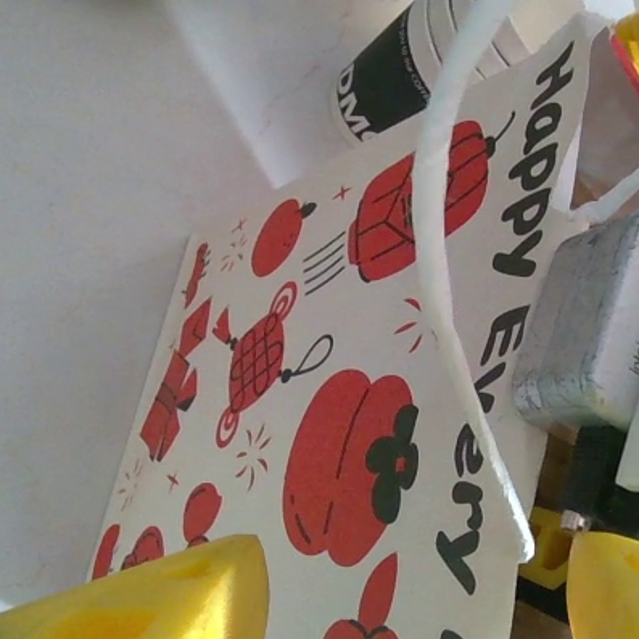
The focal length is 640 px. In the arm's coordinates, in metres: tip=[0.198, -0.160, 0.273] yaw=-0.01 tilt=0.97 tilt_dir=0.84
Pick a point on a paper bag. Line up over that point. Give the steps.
Paper bag: at (356, 428)
Where the gripper would land: (13, 507)
Error right in the image ≈ 0.035 m
Error up in the image ≈ 0.025 m
Image right, in the arm's axes = (cos(yaw), sin(yaw)) = (cos(-0.01), sin(-0.01)) = (1.000, -0.010)
Image up, in the arm's axes = (-sin(yaw), cos(yaw)) = (0.010, 1.000)
Move = error right × image right + error up × image up = 0.035 × (1.000, -0.010) + 0.025 × (0.010, 1.000) = (0.035, 0.025) m
New position = tip + move = (0.198, -0.160) + (0.035, 0.025) = (0.233, -0.135) m
Distance to move = √(0.035² + 0.025²) = 0.043 m
Already lined up (within 0.02 m)? 0.043 ≥ 0.02, so no
